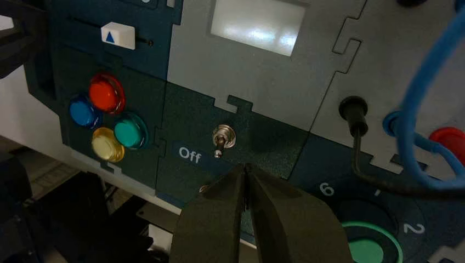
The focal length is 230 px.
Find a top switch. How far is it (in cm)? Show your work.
Position in the image: (118, 33)
Opposite edges: (101, 30), (134, 38)
Apparent size = sqrt((134 - 101)**2 + (38 - 30)**2) = 34 px
Real size ~ 2.1 cm
Depth = focal length * real size / apparent size = 230 * 2.1 / 34 = 14.2 cm
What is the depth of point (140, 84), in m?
0.17
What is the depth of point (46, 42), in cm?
18.8
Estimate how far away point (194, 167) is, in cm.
18.4
